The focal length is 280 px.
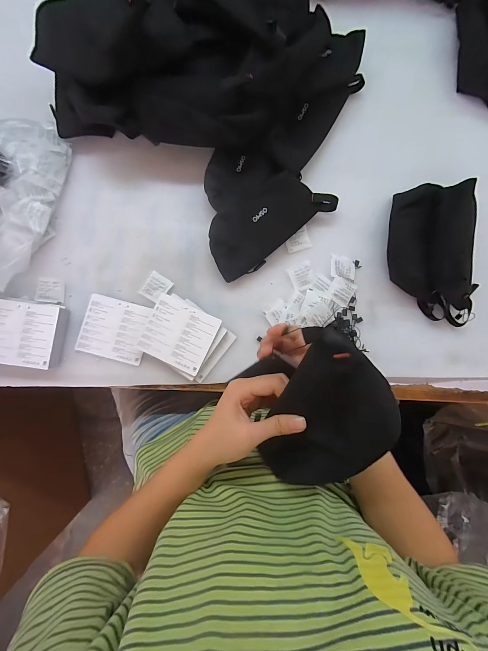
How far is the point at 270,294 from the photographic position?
0.443 m

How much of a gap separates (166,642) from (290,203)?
1.563 feet

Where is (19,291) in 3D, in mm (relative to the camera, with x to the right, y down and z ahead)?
(-342, -53, 424)

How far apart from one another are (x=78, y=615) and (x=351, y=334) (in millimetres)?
430

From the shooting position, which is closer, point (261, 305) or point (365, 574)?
point (365, 574)

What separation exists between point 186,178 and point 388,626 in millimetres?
551

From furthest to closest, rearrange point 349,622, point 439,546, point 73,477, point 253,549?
point 73,477
point 439,546
point 253,549
point 349,622

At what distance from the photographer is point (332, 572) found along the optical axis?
0.217m

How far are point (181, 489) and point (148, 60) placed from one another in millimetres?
524

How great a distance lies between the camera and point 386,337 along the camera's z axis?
0.451 metres

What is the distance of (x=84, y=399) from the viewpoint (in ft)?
3.745

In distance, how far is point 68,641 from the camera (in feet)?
0.664

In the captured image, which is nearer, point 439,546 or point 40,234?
point 439,546

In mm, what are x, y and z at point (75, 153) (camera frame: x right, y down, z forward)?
(-270, -274, 444)

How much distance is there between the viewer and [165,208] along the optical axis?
0.454m

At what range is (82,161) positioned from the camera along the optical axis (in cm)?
44.5

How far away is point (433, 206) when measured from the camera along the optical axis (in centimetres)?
41.7

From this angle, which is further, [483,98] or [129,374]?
[483,98]

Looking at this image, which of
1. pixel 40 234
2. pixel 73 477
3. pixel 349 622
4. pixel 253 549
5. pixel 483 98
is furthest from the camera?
pixel 73 477

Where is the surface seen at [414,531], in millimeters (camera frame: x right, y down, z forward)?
(191, 232, 313)

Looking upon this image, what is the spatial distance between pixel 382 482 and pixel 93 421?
3.830ft

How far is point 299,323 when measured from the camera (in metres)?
0.429

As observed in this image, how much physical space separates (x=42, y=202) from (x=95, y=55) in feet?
0.669
